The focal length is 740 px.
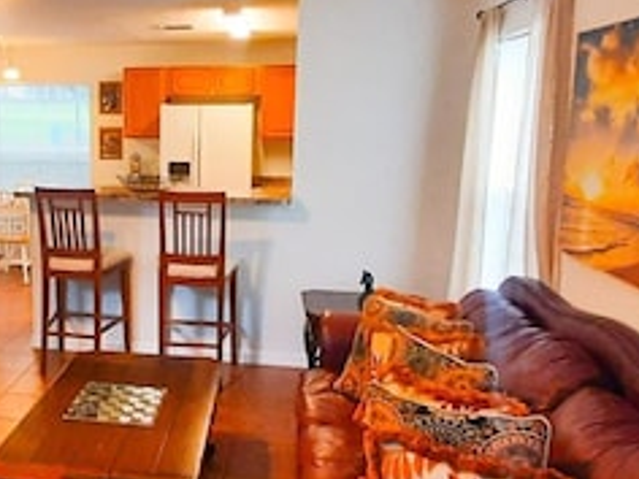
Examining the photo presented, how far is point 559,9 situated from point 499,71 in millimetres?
865

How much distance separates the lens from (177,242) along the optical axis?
4238mm

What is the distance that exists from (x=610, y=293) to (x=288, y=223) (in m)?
2.19

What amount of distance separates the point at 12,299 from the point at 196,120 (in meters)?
2.30

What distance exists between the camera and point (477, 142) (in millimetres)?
3784

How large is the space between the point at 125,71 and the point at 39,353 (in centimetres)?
352

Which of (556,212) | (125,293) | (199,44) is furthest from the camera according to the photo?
(199,44)

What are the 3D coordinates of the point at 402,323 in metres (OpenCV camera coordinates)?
(0.27, 0.31, 2.90)

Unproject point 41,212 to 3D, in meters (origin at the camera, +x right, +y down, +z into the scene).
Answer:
(-1.57, -0.16, 3.97)

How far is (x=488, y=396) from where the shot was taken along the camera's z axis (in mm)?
2371

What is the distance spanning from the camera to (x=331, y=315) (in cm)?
342

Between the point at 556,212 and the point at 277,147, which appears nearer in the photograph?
the point at 556,212

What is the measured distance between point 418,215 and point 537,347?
2114 mm

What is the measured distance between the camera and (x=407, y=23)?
4349mm

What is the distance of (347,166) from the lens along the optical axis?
175 inches

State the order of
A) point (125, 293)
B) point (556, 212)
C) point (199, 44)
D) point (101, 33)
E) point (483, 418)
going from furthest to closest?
point (199, 44) → point (101, 33) → point (125, 293) → point (556, 212) → point (483, 418)

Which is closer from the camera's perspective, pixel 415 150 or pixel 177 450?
pixel 177 450

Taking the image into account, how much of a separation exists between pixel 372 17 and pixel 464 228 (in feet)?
4.31

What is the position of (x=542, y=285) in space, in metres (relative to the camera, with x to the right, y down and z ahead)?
(0.75, 0.16, 2.94)

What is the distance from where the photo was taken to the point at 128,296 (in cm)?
440

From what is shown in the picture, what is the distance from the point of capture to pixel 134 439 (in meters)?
2.33

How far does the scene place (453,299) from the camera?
4.06 metres

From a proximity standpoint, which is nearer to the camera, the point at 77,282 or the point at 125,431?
the point at 125,431
